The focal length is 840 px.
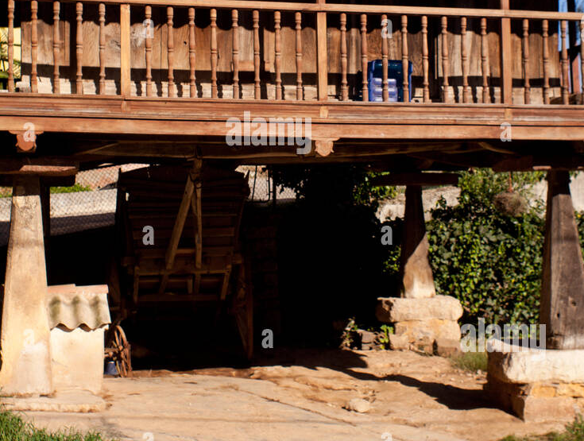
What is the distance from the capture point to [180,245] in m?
9.94

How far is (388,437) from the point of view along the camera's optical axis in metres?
7.20

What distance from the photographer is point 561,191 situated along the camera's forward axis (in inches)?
336

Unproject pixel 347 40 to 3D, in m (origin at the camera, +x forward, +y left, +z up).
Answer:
(8.33, -0.56, 1.80)

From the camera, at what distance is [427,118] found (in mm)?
7367

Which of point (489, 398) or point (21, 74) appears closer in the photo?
point (21, 74)

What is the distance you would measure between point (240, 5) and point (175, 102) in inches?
38.6

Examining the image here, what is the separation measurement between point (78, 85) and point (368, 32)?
2.94m

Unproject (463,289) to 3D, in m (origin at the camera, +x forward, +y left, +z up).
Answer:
(12.31, -2.49, -1.00)

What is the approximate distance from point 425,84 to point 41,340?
14.4 ft

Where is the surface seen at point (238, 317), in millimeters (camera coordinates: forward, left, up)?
(10853, 687, -1242)

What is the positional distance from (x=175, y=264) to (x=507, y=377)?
155 inches

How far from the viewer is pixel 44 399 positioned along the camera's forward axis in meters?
7.38

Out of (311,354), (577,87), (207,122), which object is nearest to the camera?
(207,122)

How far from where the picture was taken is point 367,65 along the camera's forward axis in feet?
26.2

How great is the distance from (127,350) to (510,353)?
171 inches

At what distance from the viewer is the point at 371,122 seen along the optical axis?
23.8 feet

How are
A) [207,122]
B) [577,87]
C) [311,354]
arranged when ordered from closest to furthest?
[207,122]
[577,87]
[311,354]

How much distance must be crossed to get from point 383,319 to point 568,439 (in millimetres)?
4099

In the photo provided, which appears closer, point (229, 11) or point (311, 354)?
point (229, 11)

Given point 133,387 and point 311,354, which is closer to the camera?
point 133,387

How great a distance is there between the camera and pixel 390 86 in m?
8.15

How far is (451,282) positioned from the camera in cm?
1237
